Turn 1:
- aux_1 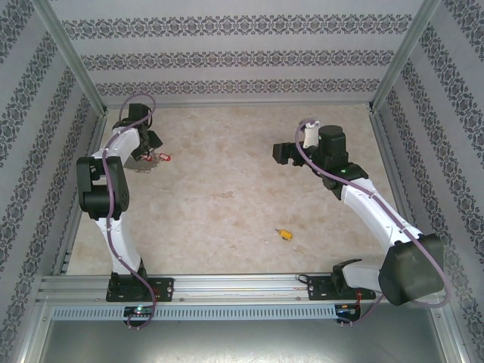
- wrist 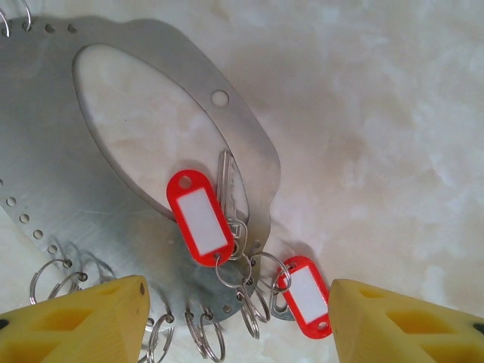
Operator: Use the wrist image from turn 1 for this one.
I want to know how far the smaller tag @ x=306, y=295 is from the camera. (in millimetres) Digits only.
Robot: 153
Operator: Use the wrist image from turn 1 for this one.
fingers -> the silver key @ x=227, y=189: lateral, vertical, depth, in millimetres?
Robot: 6 to the left; 4 up; 64 forward
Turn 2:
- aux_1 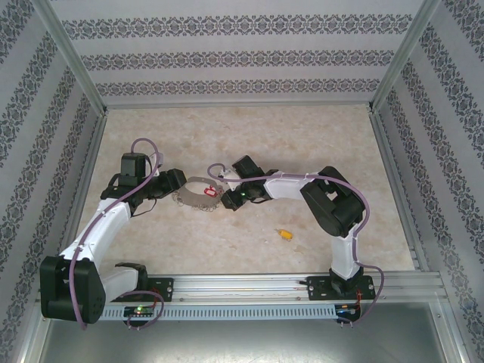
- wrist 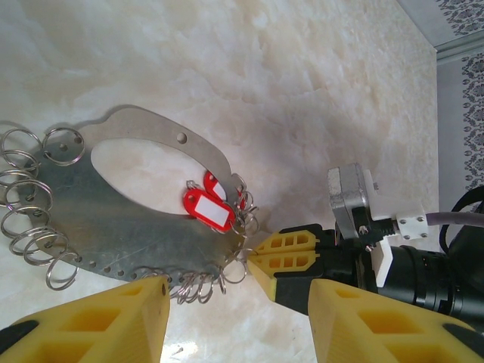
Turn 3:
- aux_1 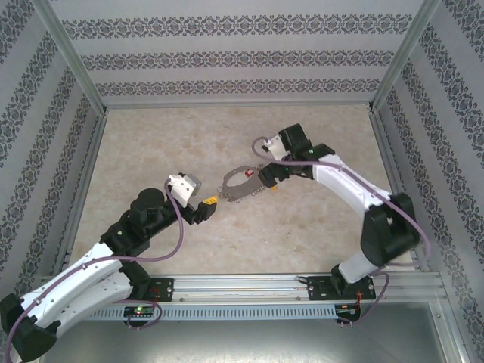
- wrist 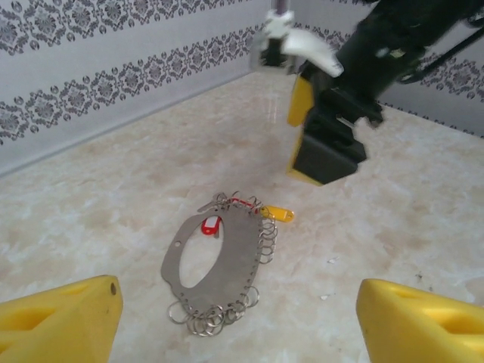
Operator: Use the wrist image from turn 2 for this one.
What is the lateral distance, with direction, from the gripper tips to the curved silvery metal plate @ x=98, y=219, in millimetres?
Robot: 92 to the left
